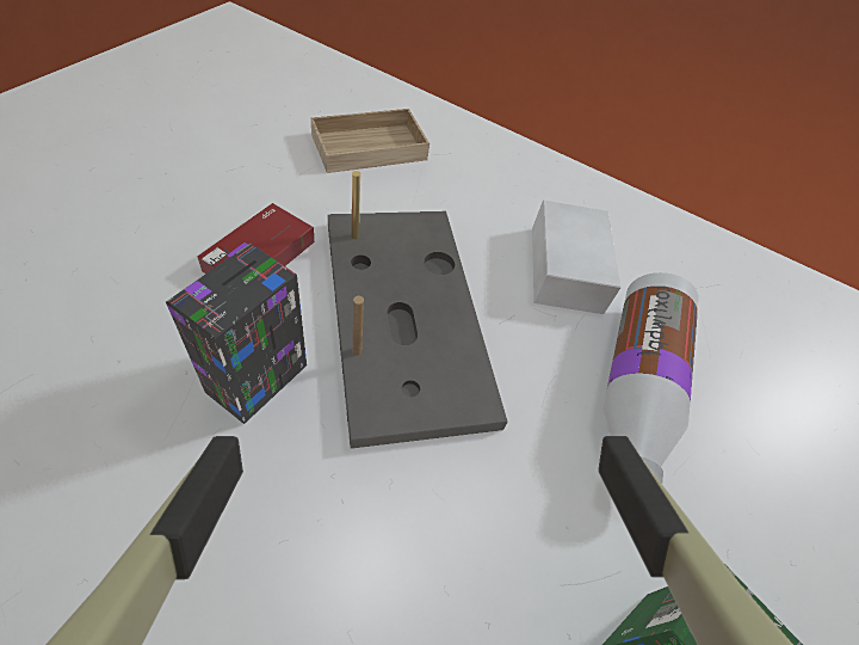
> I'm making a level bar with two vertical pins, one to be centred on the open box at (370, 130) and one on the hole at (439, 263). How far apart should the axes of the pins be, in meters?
~0.176 m
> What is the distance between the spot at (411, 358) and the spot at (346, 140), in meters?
~0.271 m
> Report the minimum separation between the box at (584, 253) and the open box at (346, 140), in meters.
~0.130 m
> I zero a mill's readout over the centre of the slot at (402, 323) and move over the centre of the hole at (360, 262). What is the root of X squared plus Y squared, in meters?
~0.067 m
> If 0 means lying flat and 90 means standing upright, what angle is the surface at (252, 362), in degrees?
~90°
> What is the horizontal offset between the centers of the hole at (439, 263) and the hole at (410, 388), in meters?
~0.120 m
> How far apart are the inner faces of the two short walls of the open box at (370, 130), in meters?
~0.098 m
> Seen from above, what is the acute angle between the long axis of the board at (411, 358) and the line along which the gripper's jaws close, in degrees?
~80°
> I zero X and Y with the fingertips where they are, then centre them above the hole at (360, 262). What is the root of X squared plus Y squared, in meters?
~0.238 m
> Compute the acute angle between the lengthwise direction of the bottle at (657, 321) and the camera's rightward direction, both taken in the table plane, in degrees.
~69°
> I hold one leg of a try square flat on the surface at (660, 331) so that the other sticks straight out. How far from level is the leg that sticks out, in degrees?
~74°
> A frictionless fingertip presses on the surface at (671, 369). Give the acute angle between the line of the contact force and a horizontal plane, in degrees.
~84°
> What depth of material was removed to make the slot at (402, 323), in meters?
~0.009 m
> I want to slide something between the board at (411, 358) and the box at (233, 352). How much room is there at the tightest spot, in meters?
~0.024 m
